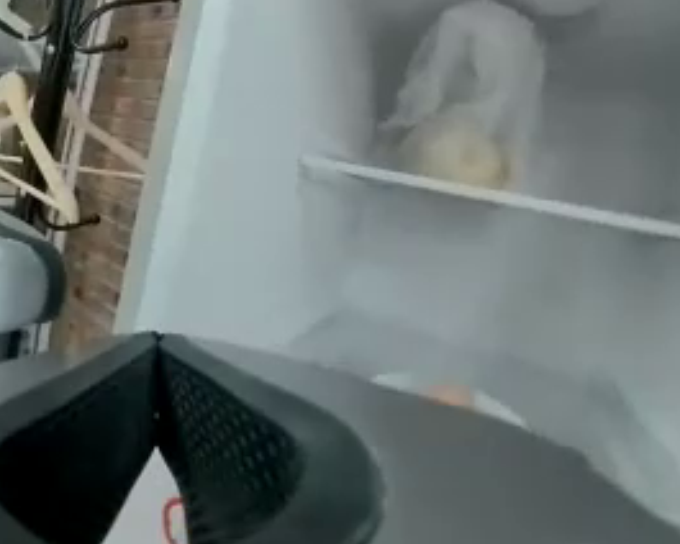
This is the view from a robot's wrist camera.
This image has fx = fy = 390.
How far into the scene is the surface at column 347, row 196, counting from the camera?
I'd estimate 20.2 inches.
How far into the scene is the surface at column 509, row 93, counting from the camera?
I'd estimate 14.7 inches.
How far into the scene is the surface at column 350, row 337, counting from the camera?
I'd estimate 24.9 inches.
